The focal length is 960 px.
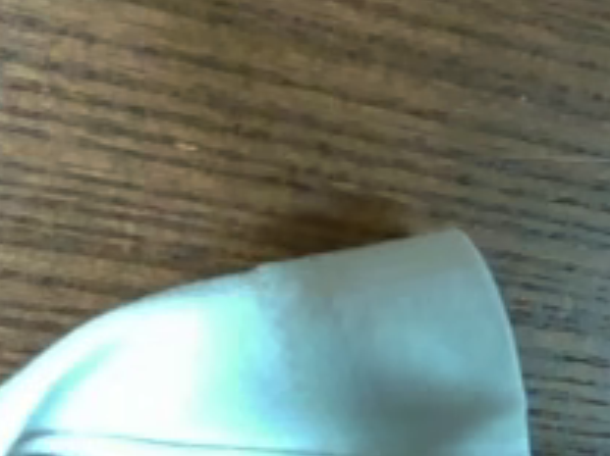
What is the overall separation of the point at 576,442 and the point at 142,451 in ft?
0.17

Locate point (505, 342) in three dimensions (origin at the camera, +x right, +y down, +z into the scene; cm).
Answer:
(2.3, 1.3, 11.0)

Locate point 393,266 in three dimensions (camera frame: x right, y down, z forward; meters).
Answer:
(0.010, 0.004, 0.105)

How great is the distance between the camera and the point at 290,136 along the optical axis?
104 millimetres

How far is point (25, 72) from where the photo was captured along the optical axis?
0.10 metres

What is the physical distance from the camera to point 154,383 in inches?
3.90

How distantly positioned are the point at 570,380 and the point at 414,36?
0.05 meters

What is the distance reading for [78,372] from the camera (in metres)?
0.10

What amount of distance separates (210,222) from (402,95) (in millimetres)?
25

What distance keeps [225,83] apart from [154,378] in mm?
31

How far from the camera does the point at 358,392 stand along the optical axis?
105 mm

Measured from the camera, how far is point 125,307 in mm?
101

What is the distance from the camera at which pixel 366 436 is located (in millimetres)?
107

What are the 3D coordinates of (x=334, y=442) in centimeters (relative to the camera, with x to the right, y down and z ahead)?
(0.3, 2.3, 10.6)

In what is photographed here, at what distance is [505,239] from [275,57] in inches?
1.35

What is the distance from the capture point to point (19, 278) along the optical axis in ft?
0.32

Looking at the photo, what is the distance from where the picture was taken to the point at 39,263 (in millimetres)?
99

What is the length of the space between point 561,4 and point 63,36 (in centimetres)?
5.6
